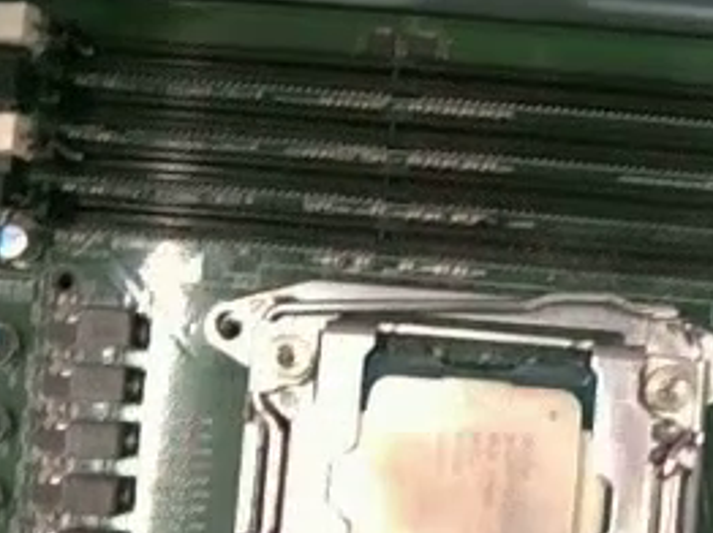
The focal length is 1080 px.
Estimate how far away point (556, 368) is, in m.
0.198
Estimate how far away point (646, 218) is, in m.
0.202
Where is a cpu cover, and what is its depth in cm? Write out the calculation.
Position in the image: (646, 479)
Edge pixels: (241, 476), (699, 521)
Size in the image = sqrt((699 - 241)^2 + (521 - 476)^2) = 460 px
Real size: about 8.3 cm
Distance = focal length * real size / size in the image = 1080 * 8.3 / 460 = 19.5 cm
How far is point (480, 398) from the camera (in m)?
0.194
